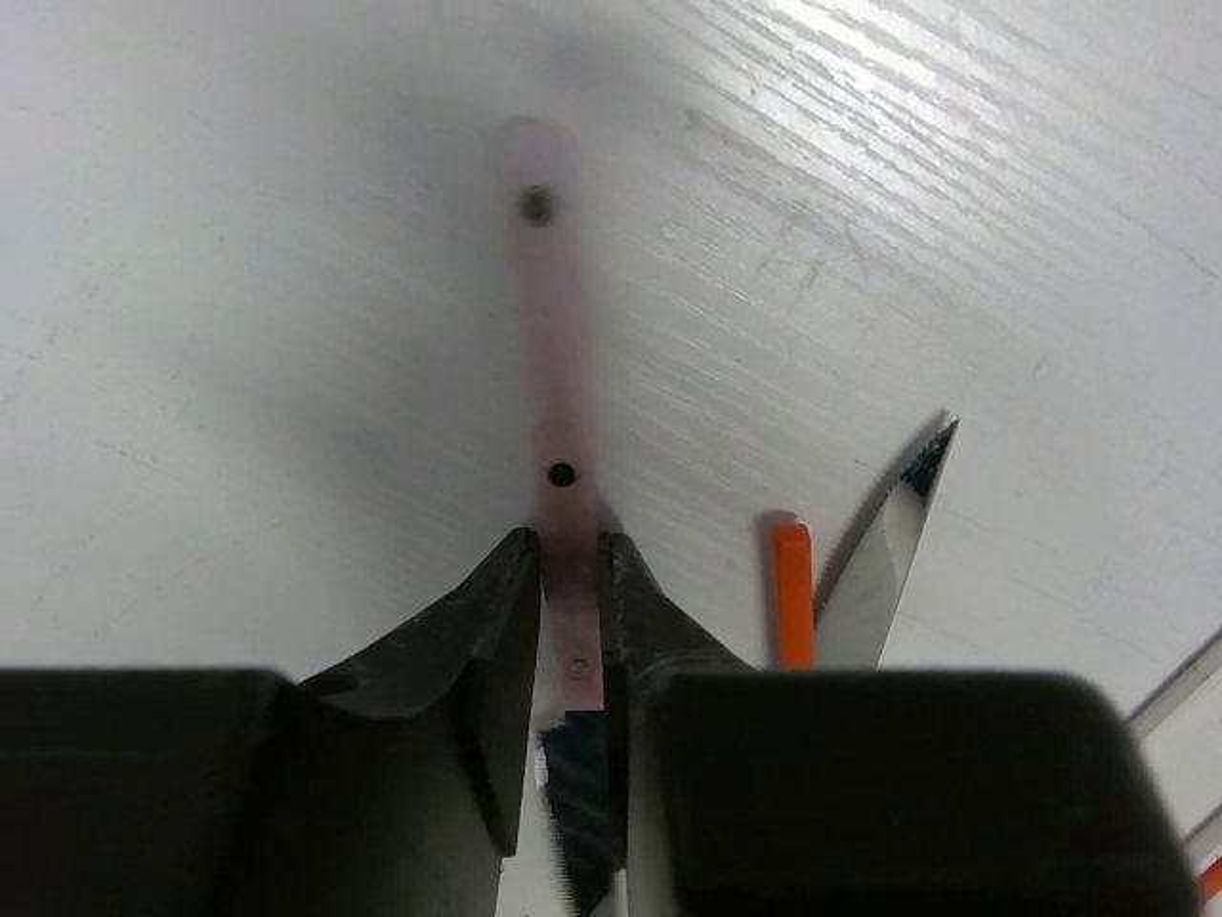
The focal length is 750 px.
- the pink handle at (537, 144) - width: 1.0cm.
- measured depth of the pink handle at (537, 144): 11.6cm.
